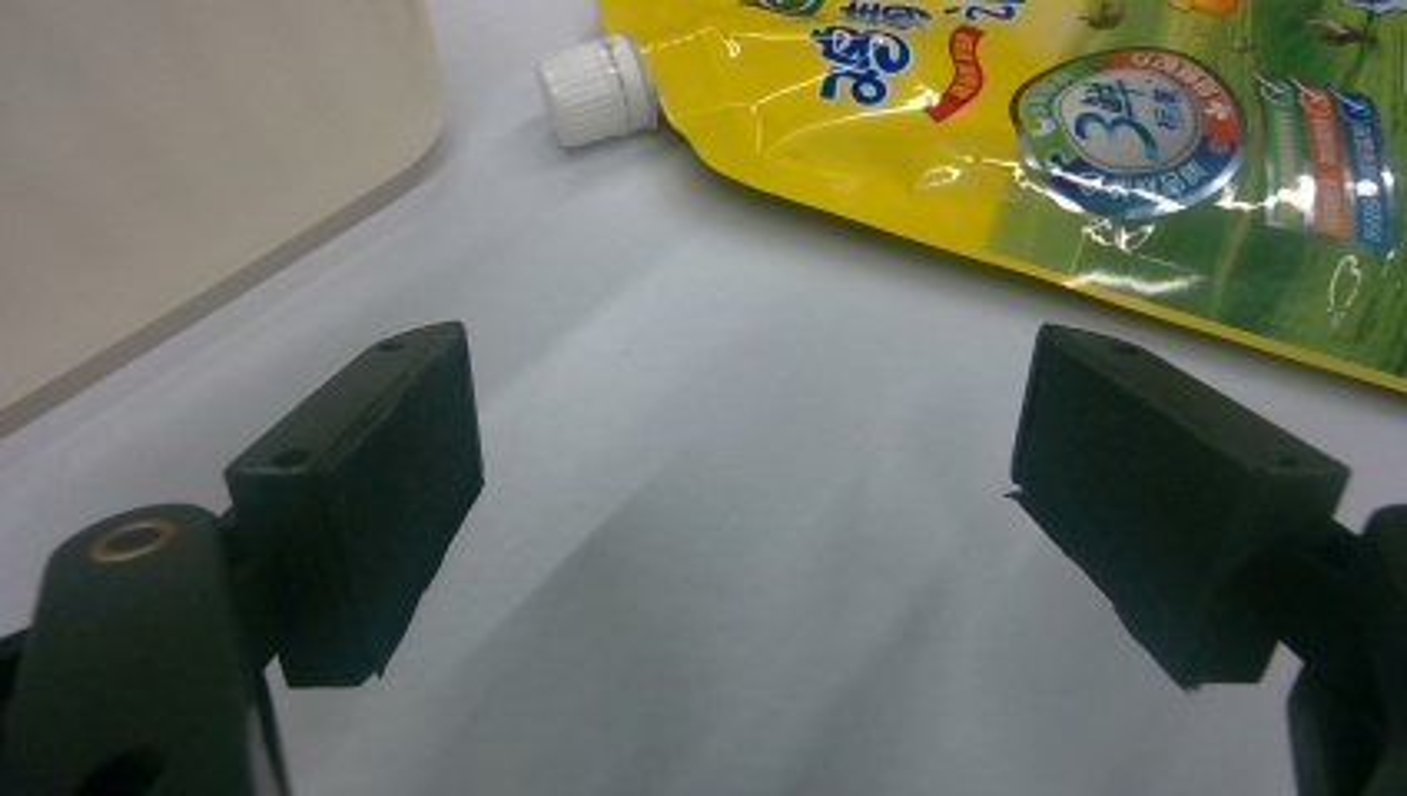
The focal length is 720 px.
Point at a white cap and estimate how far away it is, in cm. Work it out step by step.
Position in the image: (598, 91)
Edges: (550, 105), (645, 77)
Size in pixels = √((645 − 550)² + (105 − 77)²) = 99 px
Real size ≈ 2.1 cm
Distance from the camera = focal length × real size ÷ size in pixels = 720 × 2.1 ÷ 99 = 15.3 cm
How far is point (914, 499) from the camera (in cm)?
12.0
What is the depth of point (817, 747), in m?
0.10
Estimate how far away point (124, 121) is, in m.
0.11
